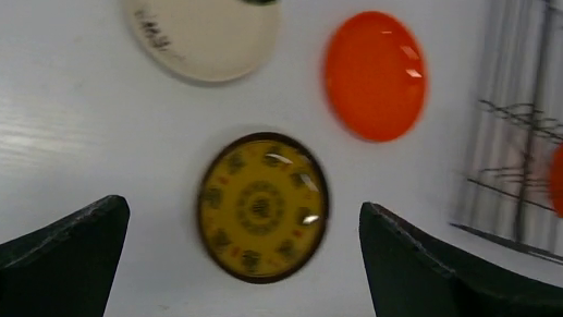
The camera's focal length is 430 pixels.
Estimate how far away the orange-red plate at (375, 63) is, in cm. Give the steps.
Physical size ≈ 15.7 cm
Edges: (376, 12), (376, 141)
Size in pixels = 141 - 12 = 129 px
Distance = focal length × physical size / size in pixels = 430 × 15.7 / 129 = 52.3 cm
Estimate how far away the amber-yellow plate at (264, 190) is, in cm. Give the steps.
Physical size ≈ 15.4 cm
Edges: (262, 133), (262, 282)
Size in pixels = 282 - 133 = 149 px
Distance = focal length × physical size / size in pixels = 430 × 15.4 / 149 = 44.4 cm
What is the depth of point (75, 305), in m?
0.110
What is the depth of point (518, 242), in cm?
65.3
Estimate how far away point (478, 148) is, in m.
0.624
